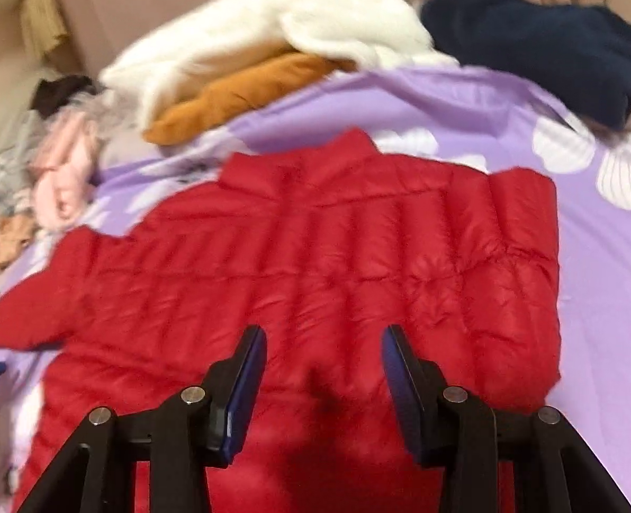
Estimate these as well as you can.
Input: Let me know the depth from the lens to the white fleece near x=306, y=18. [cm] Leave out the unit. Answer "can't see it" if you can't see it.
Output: 37.1
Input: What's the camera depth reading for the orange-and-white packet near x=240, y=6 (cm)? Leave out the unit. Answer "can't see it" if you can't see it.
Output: can't see it
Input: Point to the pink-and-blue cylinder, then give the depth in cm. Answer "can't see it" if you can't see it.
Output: can't see it
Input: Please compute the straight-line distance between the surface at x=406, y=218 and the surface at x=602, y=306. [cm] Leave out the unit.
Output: 16.2
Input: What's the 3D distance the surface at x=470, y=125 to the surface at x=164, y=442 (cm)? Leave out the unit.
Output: 39.3
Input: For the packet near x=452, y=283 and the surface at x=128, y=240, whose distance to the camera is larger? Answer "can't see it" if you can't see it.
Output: can't see it
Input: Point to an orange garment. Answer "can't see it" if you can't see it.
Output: x=243, y=97
